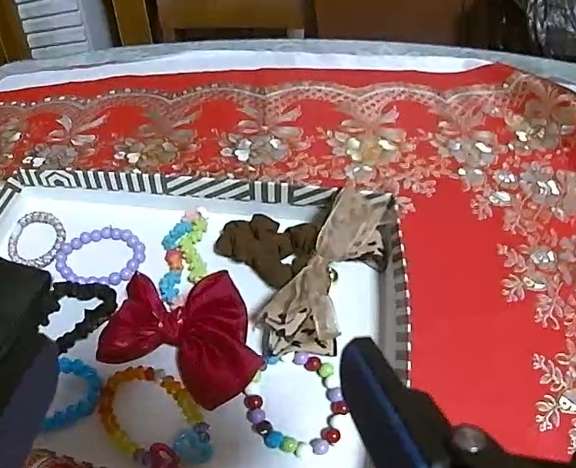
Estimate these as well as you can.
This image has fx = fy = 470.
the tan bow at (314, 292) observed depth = 29.6 cm
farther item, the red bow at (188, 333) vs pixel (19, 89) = pixel (19, 89)
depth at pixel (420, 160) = 43.8 cm
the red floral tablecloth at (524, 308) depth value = 32.2 cm
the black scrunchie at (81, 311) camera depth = 31.1 cm
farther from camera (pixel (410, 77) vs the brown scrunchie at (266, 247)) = pixel (410, 77)
